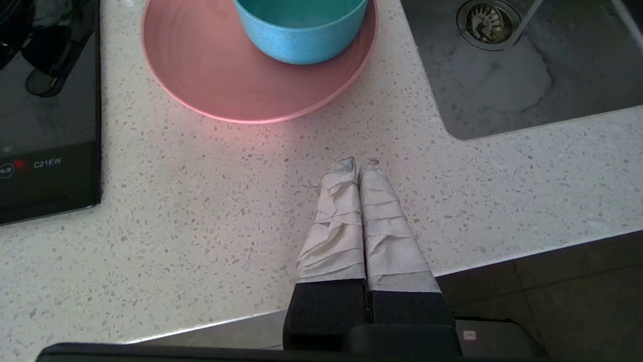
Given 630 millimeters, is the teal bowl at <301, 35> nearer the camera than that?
Yes.

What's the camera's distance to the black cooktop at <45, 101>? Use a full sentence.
The distance from the camera to the black cooktop at <45, 101> is 288 millimeters.

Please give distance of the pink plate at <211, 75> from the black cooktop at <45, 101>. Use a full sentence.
Going straight from the pink plate at <211, 75> to the black cooktop at <45, 101> covers 149 millimeters.

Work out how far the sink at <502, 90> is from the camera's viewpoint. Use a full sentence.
The distance from the camera to the sink at <502, 90> comes out to 303 millimeters.

